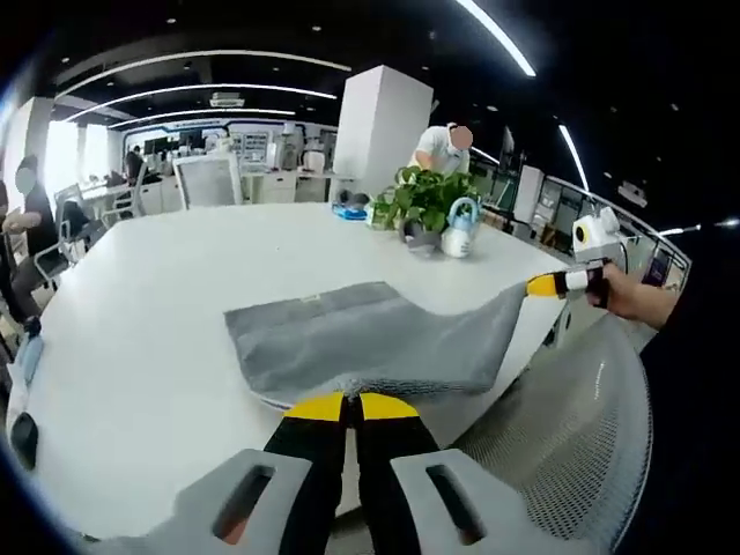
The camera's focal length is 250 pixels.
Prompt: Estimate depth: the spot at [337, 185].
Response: 358.5 centimetres, roughly.

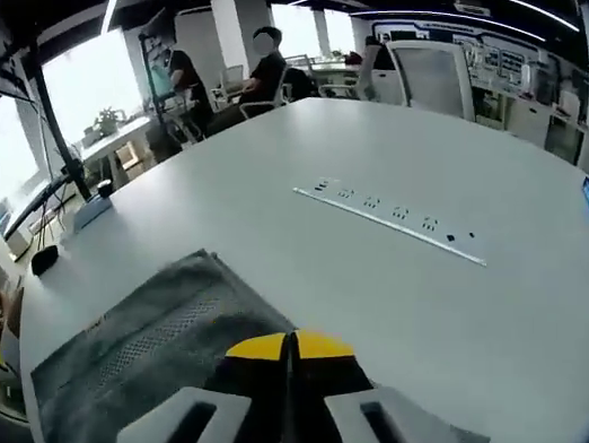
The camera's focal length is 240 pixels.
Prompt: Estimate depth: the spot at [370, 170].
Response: 37.5 centimetres, roughly.

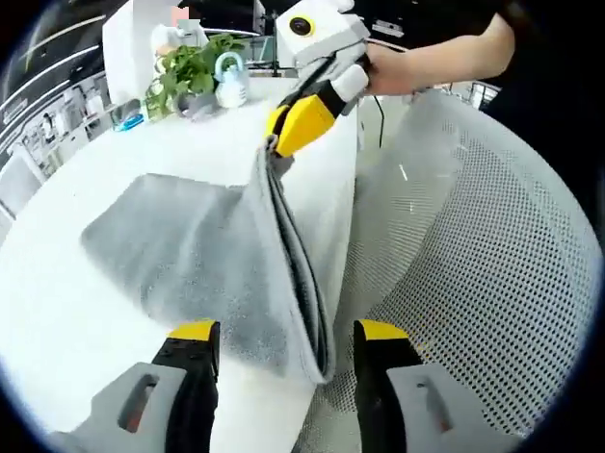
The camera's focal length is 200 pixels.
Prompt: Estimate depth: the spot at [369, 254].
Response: 21.1 centimetres, roughly.

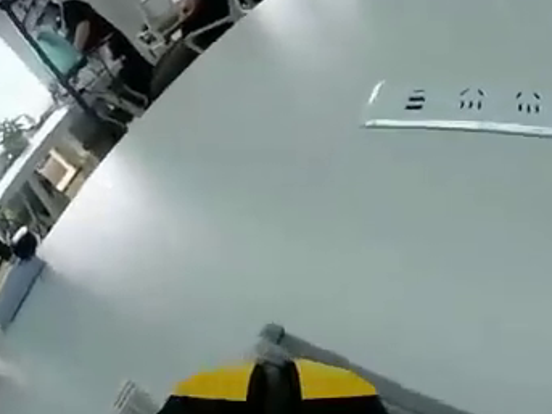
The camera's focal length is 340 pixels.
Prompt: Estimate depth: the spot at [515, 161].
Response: 15.4 centimetres, roughly.

